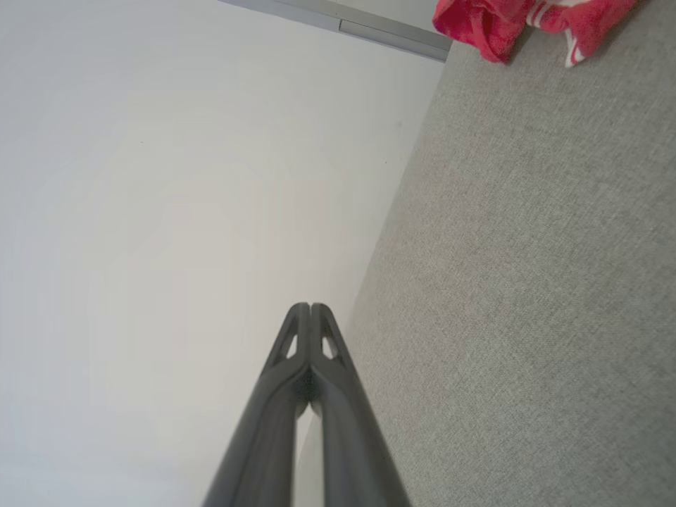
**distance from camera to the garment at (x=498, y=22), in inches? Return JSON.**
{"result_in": 8.5}

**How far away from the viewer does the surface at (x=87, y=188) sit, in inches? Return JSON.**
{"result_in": 19.1}

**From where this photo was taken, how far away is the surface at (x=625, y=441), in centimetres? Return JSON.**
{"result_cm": 13.2}

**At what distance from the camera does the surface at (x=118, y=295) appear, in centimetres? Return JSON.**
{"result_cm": 56.0}

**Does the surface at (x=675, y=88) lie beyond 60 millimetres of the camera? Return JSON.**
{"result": true}

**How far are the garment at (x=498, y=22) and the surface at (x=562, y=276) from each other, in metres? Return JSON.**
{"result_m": 0.158}

